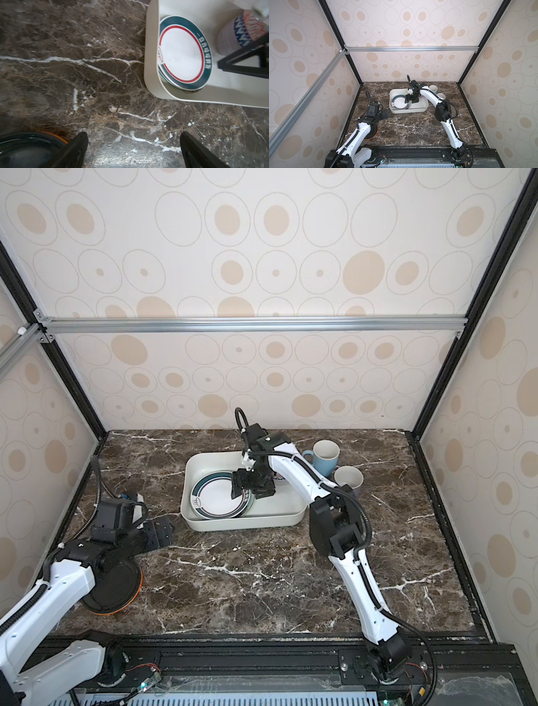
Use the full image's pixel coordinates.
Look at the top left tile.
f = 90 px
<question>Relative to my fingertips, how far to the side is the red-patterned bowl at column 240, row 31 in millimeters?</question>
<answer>277 mm right</answer>
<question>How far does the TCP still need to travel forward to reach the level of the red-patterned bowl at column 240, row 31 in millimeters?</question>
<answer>207 mm</answer>
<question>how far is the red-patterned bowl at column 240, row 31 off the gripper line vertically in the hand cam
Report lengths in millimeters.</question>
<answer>91 mm up</answer>
